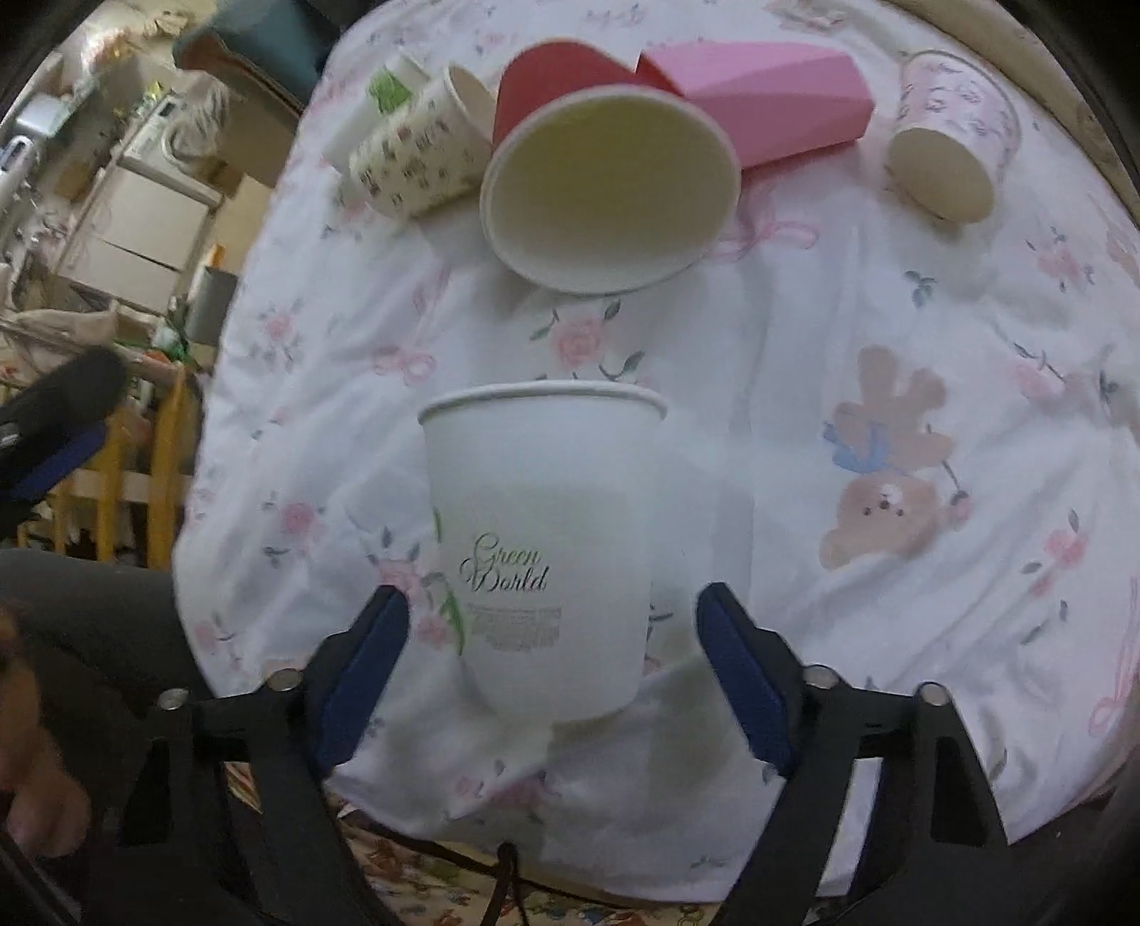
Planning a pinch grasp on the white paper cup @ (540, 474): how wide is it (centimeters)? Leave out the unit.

5.2

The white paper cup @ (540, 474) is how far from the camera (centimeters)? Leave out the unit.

9.3

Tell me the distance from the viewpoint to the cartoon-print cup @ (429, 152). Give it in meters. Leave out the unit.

0.150

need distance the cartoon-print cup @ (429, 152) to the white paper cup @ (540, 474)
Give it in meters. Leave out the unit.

0.161

